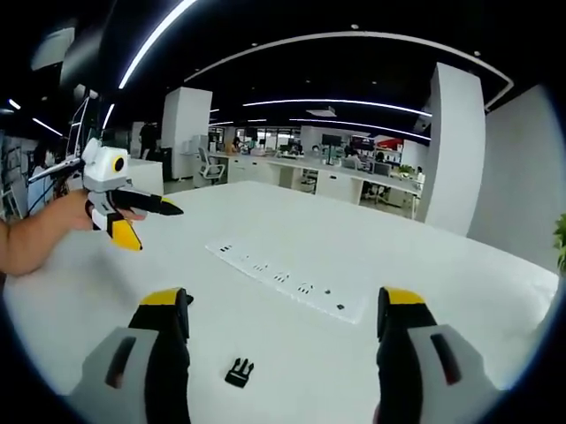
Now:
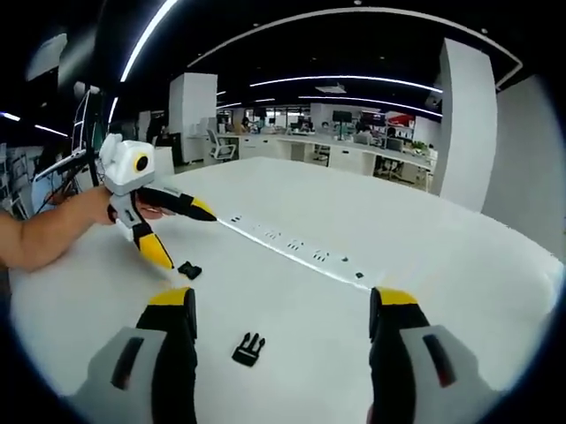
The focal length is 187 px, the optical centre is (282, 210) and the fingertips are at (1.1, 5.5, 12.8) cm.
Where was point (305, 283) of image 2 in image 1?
[291, 315]
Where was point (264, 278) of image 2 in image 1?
[252, 308]
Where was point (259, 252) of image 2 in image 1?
[247, 283]
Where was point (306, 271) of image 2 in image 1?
[291, 303]
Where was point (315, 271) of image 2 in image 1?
[300, 303]
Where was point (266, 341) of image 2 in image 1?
[255, 366]
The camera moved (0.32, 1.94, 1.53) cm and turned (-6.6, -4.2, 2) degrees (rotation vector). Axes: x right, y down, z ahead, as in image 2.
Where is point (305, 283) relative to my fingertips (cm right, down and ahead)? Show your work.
Match in image 1: (291, 315)
Lens distortion: too large to triangulate
Depth: about 20.1 cm
Right of the camera: about 2.6 cm
Down from the camera: about 8.4 cm
From the fingertips = (right, down, depth) - fingertips = (2.6, 8.4, 20.1) - (1.1, 5.5, 12.8) = (1.5, 2.9, 7.3) cm
If I closed now, would that point be between the fingertips? no
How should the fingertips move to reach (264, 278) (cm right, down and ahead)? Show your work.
Match in image 1: (252, 308)
Lens distortion: too large to triangulate
Depth: about 20.7 cm
Right of the camera: about -2.1 cm
Down from the camera: about 7.9 cm
From the fingertips = (right, down, depth) - fingertips = (-2.1, 7.9, 20.7) - (1.1, 5.5, 12.8) = (-3.2, 2.4, 7.9) cm
If I closed now, would that point be between the fingertips? no
